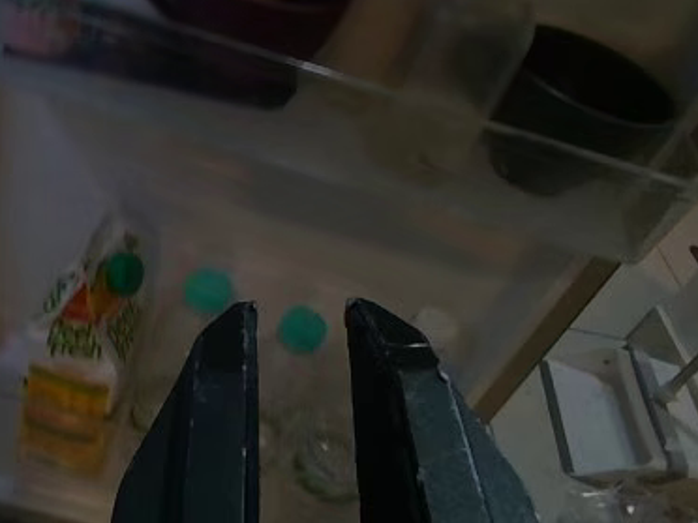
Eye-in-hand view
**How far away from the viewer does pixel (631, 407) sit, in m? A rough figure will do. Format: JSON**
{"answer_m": 1.28}

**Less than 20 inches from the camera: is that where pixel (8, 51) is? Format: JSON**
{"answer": true}

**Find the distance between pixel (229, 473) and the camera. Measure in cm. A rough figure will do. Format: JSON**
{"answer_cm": 7}

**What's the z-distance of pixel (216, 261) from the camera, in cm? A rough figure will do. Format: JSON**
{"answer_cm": 59}

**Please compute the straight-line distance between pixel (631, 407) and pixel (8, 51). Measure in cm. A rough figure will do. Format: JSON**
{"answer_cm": 114}

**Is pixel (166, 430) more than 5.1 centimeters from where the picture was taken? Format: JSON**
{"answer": true}

